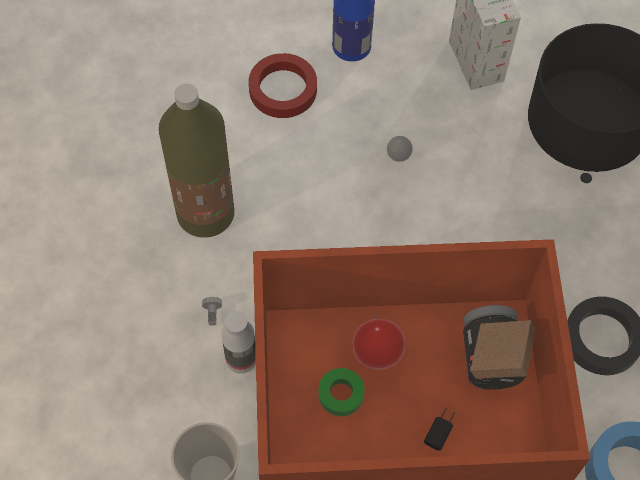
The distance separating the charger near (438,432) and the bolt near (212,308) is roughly 0.4 metres.
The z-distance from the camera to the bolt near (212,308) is 1.6 metres.
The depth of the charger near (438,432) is 1.5 metres.
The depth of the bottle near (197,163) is 1.5 metres.
